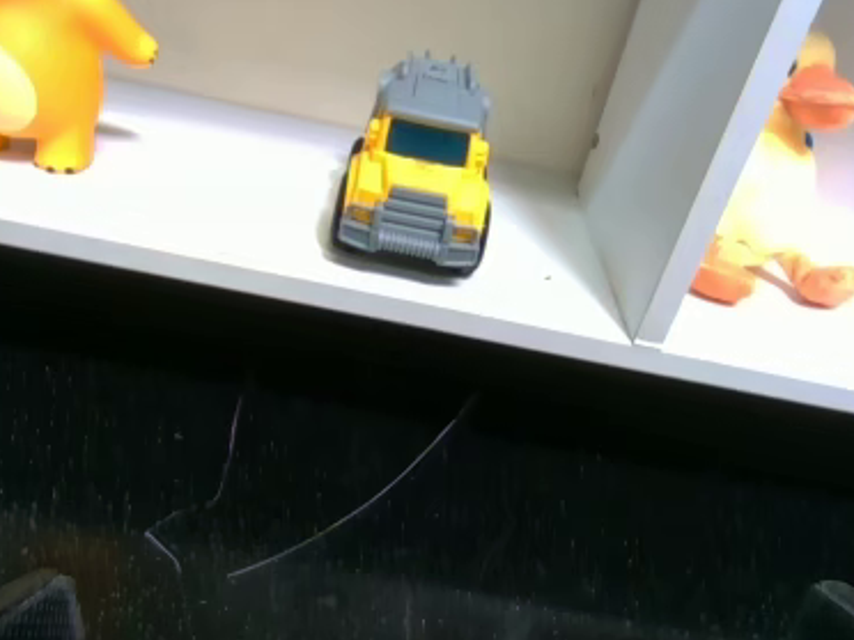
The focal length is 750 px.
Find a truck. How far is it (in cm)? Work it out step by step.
Pixel: (412, 164)
Edge pixels: (354, 144), (488, 175)
Size in pixels = √((488 - 354)² + (175 - 144)²) = 138 px
Physical size ≈ 5.4 cm
Distance from the camera = focal length · physical size / size in pixels = 750 · 5.4 / 138 = 29.3 cm
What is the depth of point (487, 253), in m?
0.340
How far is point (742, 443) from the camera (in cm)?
43.7
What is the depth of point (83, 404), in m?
0.353
